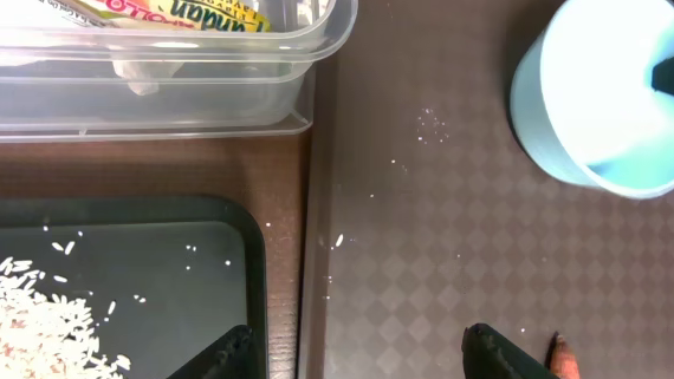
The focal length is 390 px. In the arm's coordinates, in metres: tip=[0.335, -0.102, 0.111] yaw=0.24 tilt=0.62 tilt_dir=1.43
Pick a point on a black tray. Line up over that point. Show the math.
Black tray: at (130, 260)
Where the gripper would land: (299, 292)
Gap right in the image ~ -0.085 m
Gap up in the image ~ 0.018 m
Image right, in the arm's axes = (cos(yaw), sin(yaw)) = (cos(0.24), sin(0.24)) = (0.971, 0.238)
Image up, in the arm's axes = (-sin(yaw), cos(yaw)) = (-0.238, 0.971)
Move = gap right * image right + gap up * image up = -0.085 * (0.971, 0.238) + 0.018 * (-0.238, 0.971) = (-0.087, -0.003) m
Target = tip + move = (0.335, -0.102) + (-0.087, -0.003) = (0.248, -0.105) m
Distance to move = sqrt((-0.087)**2 + (-0.003)**2) = 0.087 m
Lined up to begin with (within 0.02 m)? 0.087 >= 0.02, so no
